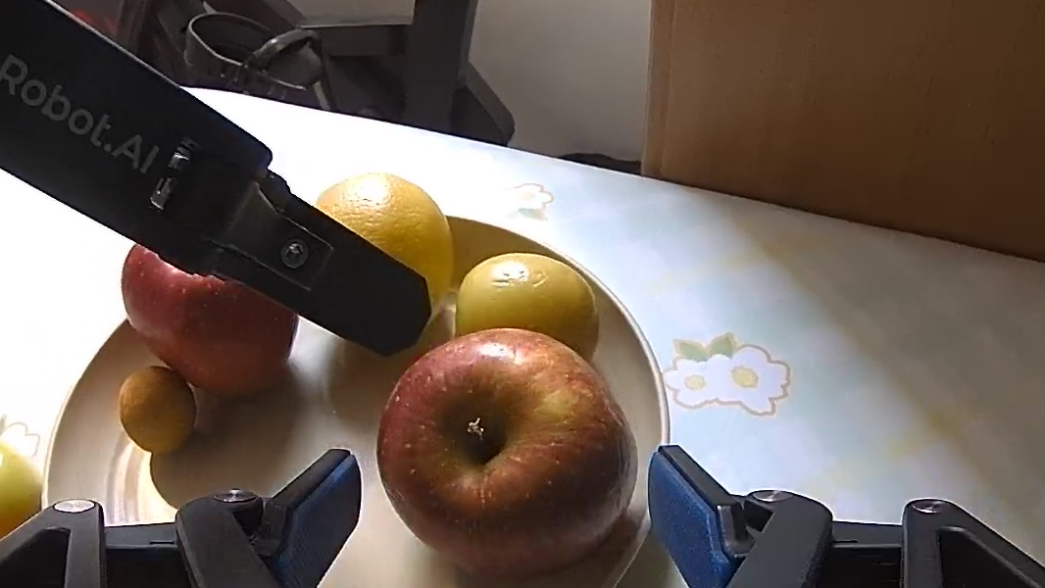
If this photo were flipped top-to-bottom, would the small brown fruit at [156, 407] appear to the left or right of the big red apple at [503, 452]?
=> Left.
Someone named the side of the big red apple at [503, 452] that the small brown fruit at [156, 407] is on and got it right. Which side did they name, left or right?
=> Left.
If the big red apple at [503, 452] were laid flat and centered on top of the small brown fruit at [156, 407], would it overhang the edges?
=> Yes.
